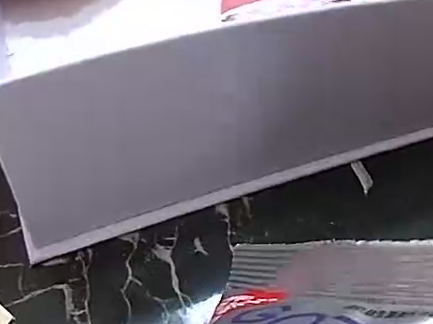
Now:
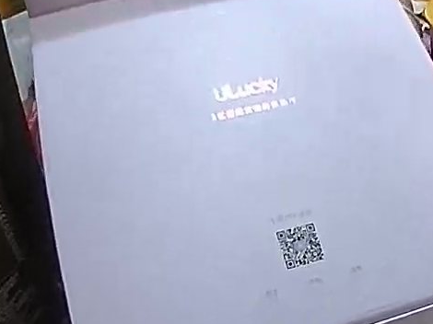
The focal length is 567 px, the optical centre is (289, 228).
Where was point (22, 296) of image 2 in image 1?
out of view
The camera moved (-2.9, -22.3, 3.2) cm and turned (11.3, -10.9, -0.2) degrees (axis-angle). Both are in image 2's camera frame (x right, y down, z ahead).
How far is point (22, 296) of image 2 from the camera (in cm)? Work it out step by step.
In image 1: out of view, so can't triangulate
Depth ≈ 28.4 cm
